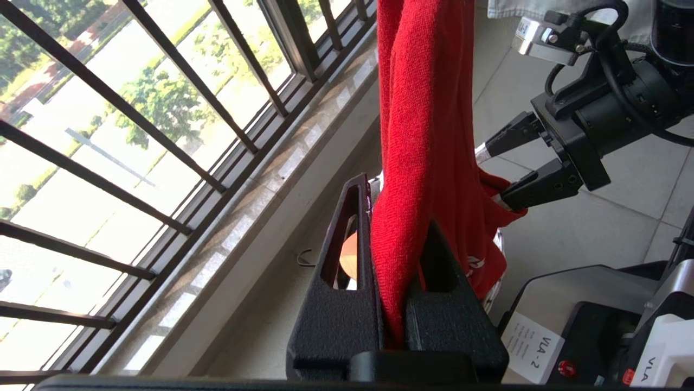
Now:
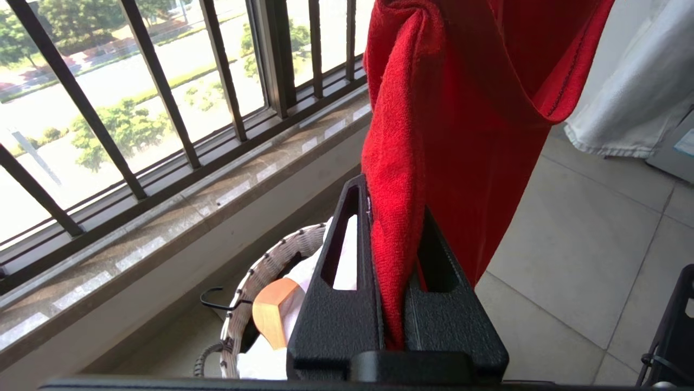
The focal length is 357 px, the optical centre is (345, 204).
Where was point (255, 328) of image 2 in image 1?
[345, 273]
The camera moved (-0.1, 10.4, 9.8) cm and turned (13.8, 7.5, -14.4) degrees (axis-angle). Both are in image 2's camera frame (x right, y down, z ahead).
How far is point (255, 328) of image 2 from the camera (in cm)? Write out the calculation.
Match in image 1: (345, 273)
Lens distortion: small
Without the rotation = (345, 273) rotated by (-13.8, -7.5, 14.4) degrees = (266, 361)
Shift in y = 361 − 328 = 33 px
Pixels from centre = 361 − 204 = 157 px
Depth = (focal length × move down − pixels from centre × move ahead) ÷ shift = (357 × 10.4 − 157 × 9.8) ÷ 33 = (3712.8 − 1538.6) ÷ 33 = 2174.2 ÷ 33 = 65.9 cm
